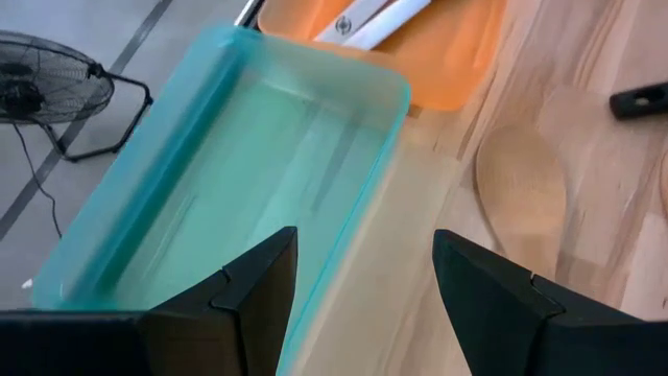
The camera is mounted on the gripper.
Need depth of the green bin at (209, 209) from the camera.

around 304 mm

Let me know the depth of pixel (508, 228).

around 250 mm

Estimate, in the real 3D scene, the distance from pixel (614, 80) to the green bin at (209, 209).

around 362 mm

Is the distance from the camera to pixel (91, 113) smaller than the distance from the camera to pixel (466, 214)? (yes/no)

no

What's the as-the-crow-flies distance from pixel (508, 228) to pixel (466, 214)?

around 32 mm

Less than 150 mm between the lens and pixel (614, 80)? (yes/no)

no

